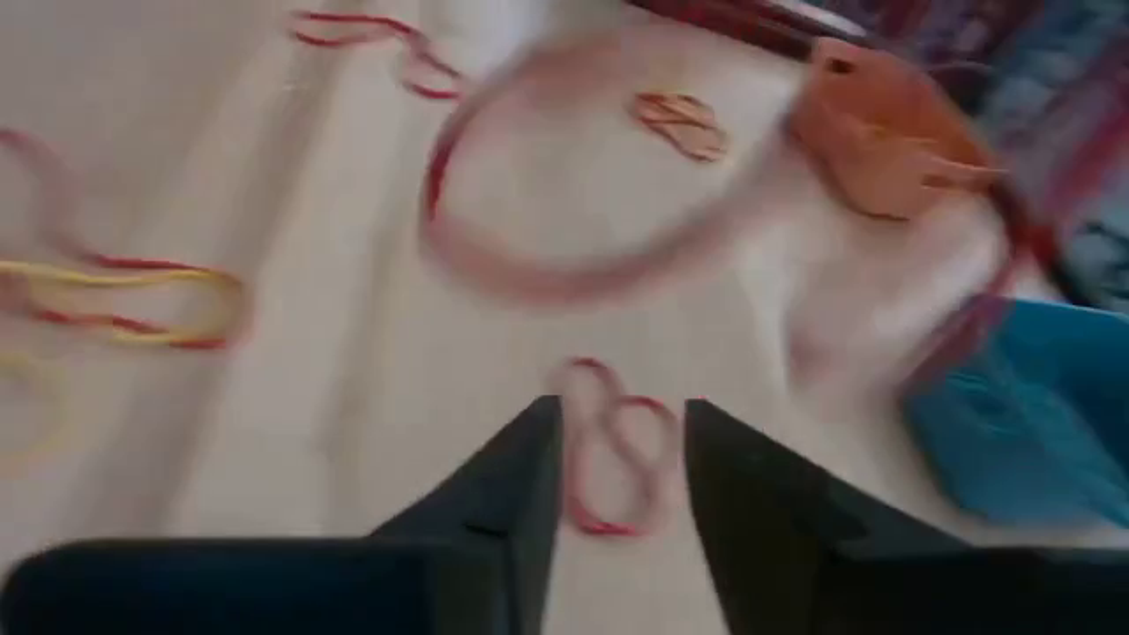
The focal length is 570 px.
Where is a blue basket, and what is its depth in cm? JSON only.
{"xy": [1020, 420], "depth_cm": 23.7}
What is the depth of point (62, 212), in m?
0.214
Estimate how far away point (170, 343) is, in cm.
19.6
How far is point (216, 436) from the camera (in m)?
0.184
